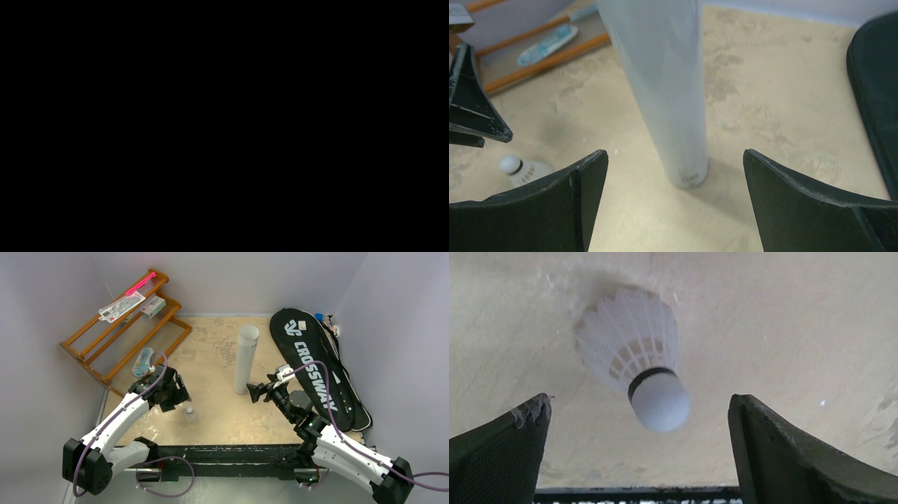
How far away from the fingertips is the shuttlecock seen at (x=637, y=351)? 5 cm
